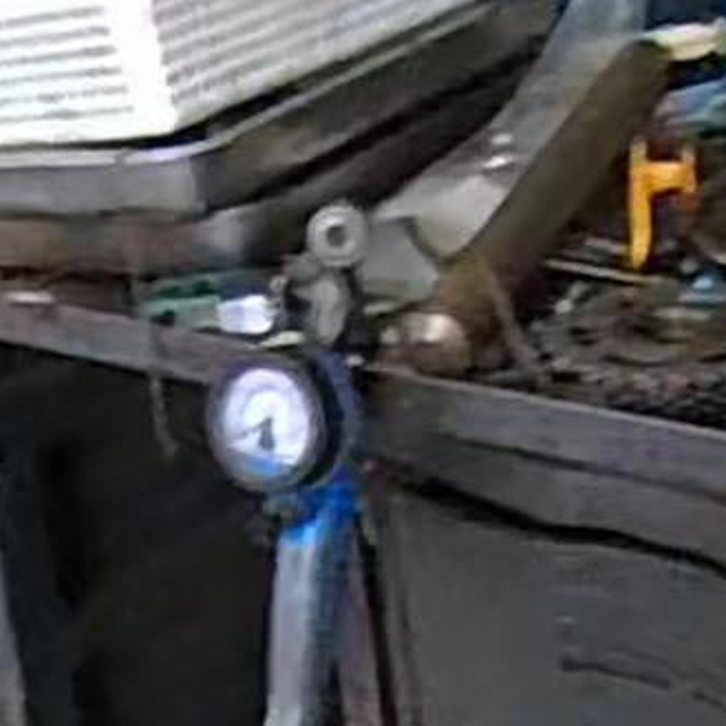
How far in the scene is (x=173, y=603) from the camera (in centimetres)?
116.7

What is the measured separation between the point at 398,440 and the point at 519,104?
305 millimetres

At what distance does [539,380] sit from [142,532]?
443mm

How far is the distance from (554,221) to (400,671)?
247mm

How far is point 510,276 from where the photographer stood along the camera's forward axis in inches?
32.57

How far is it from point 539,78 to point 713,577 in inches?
15.87

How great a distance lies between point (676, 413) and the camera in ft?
2.324

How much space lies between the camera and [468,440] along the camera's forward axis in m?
0.759

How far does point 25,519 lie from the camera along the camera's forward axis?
1.077m

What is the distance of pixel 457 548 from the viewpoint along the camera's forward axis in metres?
0.820

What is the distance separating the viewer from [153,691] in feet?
3.834

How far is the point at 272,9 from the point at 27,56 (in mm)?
128

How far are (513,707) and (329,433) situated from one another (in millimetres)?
191

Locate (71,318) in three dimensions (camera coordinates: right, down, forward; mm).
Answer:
(-152, -22, 890)

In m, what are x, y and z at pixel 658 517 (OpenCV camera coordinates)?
(0.127, 0.067, 0.731)

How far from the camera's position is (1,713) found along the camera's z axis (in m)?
1.104

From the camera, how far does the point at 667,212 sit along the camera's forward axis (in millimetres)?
907

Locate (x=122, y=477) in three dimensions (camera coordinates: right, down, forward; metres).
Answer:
(-0.160, 0.077, 1.127)
